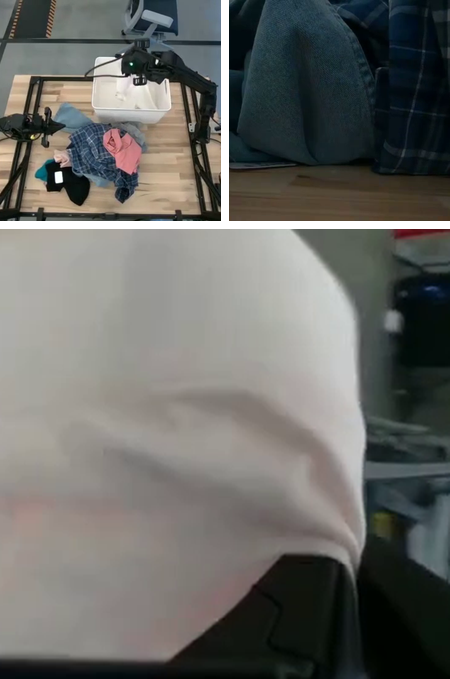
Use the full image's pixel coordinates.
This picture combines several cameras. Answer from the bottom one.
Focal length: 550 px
From the lens, the white garment @ (312, 523) is about 3.9 in away.
The spot at pixel (339, 238) sits 89.9 in from the camera.
The camera is separated from the spot at pixel (369, 551) by 3.4 in.
